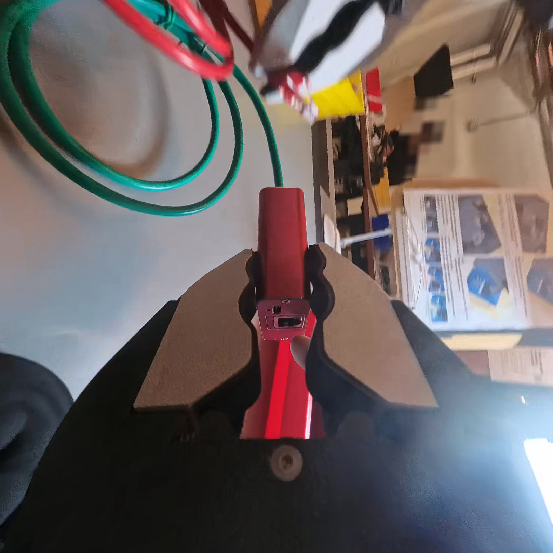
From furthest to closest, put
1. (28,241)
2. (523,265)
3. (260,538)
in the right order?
(523,265)
(28,241)
(260,538)

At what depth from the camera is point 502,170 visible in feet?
12.835

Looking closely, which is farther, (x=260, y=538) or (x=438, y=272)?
(x=438, y=272)

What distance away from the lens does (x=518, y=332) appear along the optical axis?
0.514 meters

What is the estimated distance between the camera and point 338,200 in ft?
7.240

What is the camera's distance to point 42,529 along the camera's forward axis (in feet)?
0.156

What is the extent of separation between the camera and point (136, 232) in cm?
17.2

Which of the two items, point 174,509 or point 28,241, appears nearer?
point 174,509

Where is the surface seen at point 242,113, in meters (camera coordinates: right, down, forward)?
(-0.037, -0.182, 0.303)

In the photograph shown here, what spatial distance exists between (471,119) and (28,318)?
568.8 centimetres

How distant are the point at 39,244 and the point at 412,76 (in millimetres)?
2458

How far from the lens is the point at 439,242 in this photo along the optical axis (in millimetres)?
541

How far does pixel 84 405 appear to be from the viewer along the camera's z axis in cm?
6.5

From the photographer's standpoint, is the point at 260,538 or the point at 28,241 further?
the point at 28,241

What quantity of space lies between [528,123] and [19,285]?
5760 mm

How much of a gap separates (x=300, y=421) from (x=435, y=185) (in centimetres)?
53.5

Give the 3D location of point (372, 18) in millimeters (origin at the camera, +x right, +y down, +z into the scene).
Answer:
(57, -154, 157)

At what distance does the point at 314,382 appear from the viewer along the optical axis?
0.078 metres

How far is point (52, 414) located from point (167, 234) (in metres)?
0.117

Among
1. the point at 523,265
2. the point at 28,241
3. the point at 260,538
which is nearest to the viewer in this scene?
the point at 260,538

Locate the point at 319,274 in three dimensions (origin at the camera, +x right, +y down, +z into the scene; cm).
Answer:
(1.7, -0.1, 10.6)

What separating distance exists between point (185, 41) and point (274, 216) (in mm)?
156

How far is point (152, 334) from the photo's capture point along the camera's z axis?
83 mm
